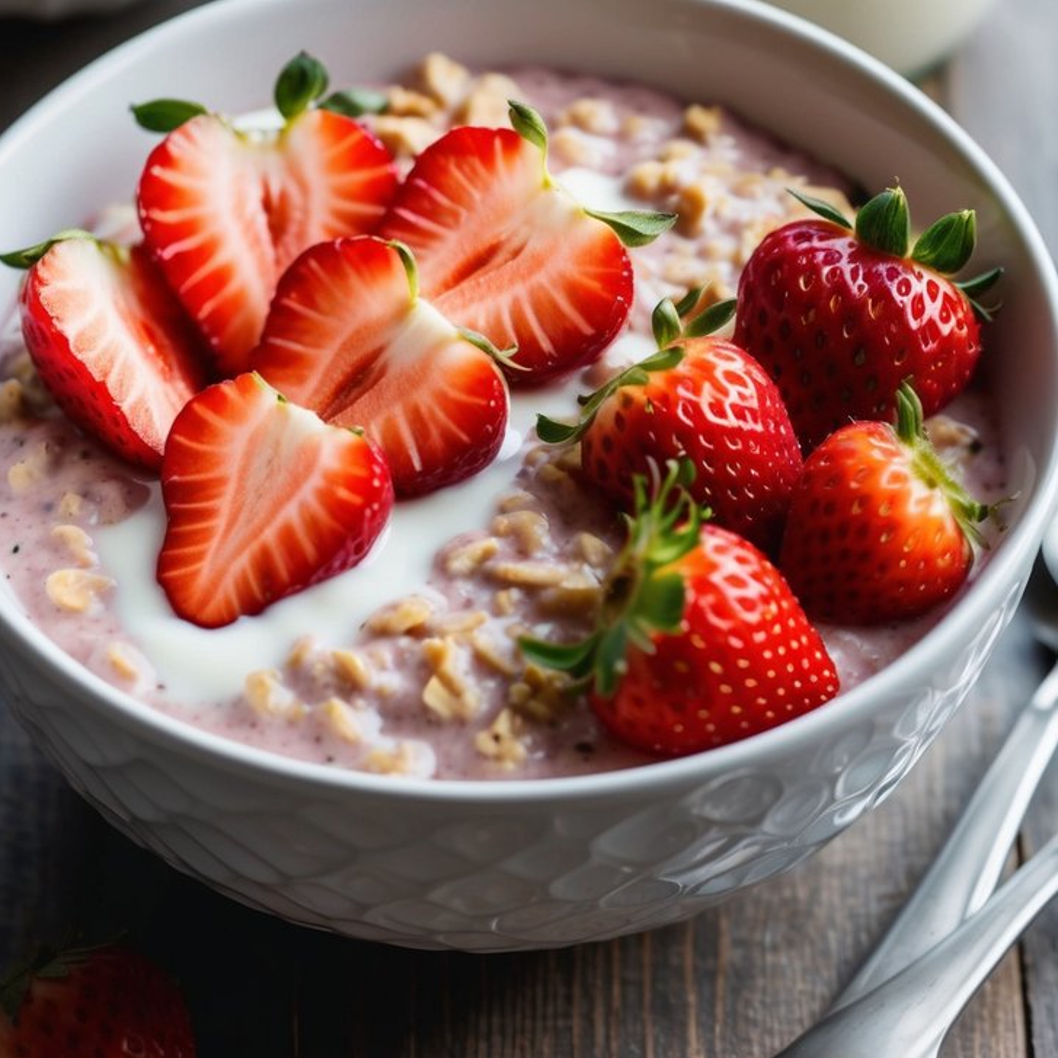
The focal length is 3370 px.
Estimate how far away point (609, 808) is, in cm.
40.2
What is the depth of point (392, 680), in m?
0.425
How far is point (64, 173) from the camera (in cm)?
49.4
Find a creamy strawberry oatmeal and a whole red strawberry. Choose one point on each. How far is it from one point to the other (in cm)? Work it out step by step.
Creamy strawberry oatmeal: pixel (435, 546), depth ~ 44.1 cm
Whole red strawberry: pixel (694, 638), depth ~ 40.4 cm
Difference across the image ~ 3.2 cm
Depth difference = 44.1 - 40.4 = 3.7 cm
Distance = sqrt(difference across the image**2 + depth difference**2) = sqrt(3.2**2 + 3.7**2) = 4.9 cm
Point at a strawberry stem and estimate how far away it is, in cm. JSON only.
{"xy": [633, 587], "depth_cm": 40.7}
